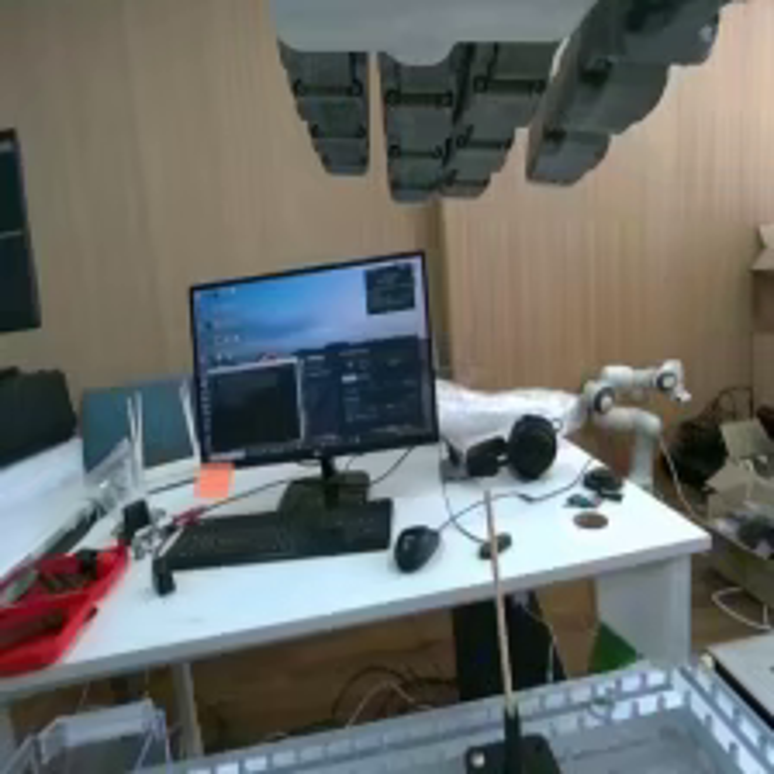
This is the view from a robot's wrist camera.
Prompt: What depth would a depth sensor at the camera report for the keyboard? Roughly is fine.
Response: approximately 90 centimeters

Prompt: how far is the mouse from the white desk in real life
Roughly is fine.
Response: approximately 25 centimeters

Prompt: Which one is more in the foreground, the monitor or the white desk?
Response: the white desk

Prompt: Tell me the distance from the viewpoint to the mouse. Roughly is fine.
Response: approximately 77 centimeters

